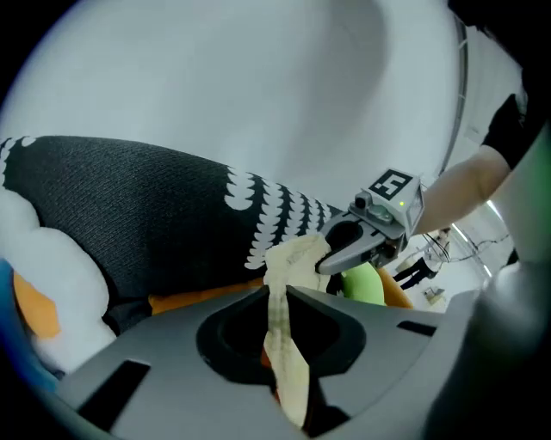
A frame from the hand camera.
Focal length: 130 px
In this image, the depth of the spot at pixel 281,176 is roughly 27.5 cm.
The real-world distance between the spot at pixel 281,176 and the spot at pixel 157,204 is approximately 22.9 cm.
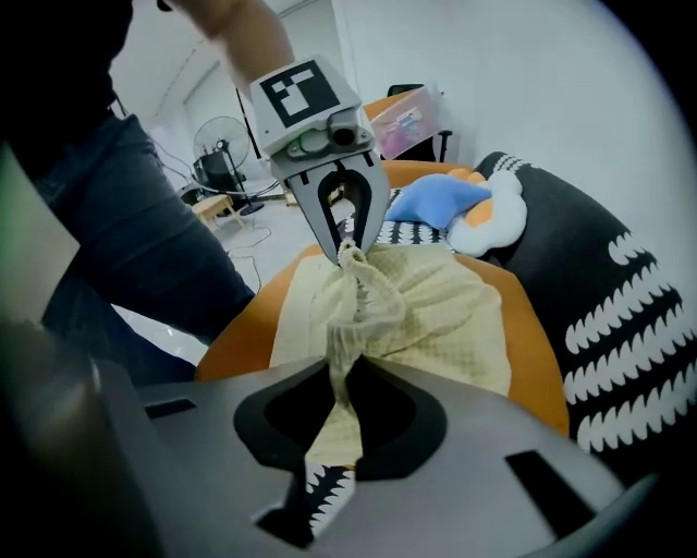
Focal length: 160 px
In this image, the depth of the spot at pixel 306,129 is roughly 11.3 cm.
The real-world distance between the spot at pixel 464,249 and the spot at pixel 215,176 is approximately 312.7 cm.
